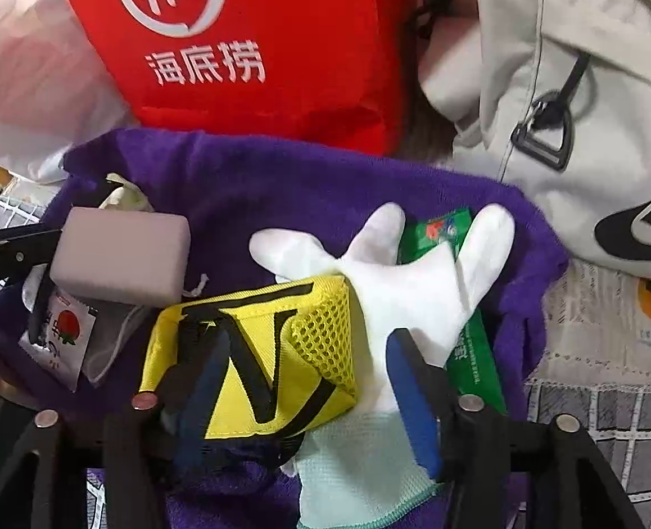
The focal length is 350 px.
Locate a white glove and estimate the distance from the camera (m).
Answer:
(402,280), 0.134 m

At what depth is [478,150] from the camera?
0.588 feet

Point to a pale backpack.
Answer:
(610, 89)

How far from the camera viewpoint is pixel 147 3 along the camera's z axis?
14.3cm

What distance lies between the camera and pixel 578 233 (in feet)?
0.523

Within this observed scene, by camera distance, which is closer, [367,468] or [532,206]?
[367,468]

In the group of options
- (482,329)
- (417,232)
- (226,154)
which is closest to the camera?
(482,329)

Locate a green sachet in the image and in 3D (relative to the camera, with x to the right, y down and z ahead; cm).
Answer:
(475, 347), at (6.5, 3.7, 13.8)

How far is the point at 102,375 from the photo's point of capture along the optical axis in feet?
0.567

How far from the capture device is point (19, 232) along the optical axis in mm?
161

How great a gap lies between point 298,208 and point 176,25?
0.466ft

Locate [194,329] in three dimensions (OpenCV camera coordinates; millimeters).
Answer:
(-64, 33, 161)

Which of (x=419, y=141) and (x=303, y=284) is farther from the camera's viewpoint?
(x=419, y=141)

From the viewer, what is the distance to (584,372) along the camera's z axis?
0.482 feet

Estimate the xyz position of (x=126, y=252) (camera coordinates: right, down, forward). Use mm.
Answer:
(-110, -6, 169)

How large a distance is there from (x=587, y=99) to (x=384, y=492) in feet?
0.637

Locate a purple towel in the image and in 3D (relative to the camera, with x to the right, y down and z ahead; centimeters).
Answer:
(245, 190), at (-5.4, -5.0, 22.4)

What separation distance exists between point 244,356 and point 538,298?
0.442 feet

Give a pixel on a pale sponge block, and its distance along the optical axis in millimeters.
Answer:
[121, 257], 167 millimeters

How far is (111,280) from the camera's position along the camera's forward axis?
164 millimetres

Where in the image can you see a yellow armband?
(256, 370)

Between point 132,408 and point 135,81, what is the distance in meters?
0.248

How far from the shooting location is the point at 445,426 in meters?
0.070
